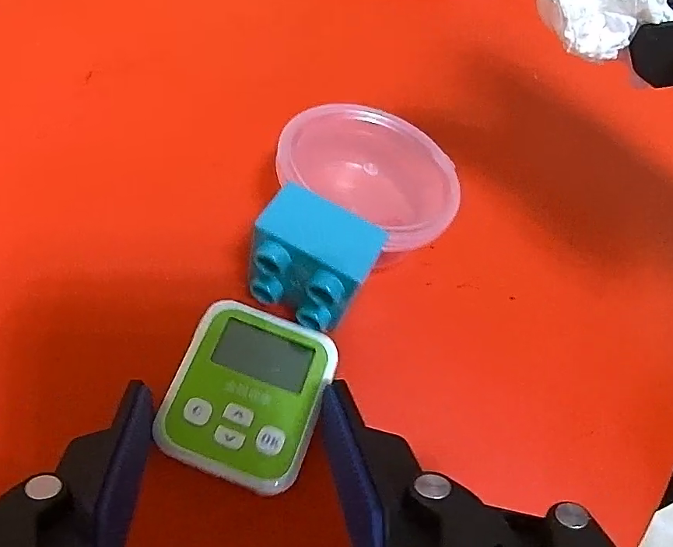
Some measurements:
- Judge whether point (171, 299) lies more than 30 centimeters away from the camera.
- no
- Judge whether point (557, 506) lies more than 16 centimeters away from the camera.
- no
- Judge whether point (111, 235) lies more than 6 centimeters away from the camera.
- yes
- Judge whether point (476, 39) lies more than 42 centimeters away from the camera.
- no
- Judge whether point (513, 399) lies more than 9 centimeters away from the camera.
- yes
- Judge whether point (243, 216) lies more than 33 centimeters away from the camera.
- no
